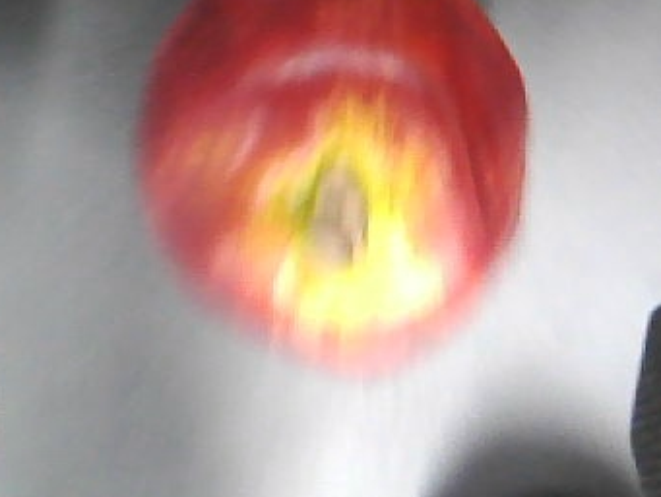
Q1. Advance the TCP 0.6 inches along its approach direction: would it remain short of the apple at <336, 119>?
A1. Yes

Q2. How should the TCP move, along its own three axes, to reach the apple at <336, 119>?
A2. 0.2 inches to the right, then 0.9 inches up, then 1.2 inches forward

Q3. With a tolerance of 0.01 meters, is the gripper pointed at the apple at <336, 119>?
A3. No

